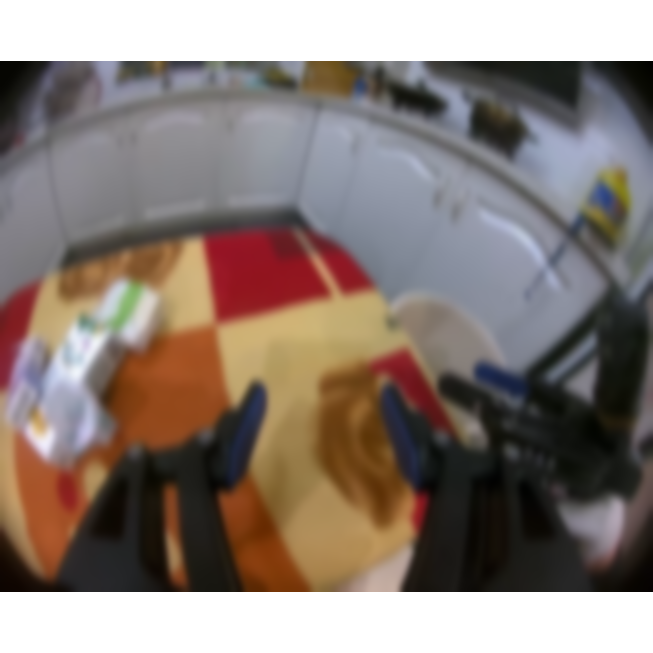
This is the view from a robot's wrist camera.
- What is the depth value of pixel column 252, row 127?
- approx. 875 millimetres
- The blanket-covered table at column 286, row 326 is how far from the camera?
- approx. 233 millimetres
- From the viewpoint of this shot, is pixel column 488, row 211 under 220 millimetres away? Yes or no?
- no
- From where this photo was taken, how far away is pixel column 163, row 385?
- approx. 167 millimetres
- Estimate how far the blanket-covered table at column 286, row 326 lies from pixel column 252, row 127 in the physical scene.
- approx. 1183 millimetres
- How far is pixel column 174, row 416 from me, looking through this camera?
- approx. 156 millimetres
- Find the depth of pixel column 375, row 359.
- approx. 232 millimetres
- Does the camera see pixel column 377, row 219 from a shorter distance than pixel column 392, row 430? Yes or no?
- no
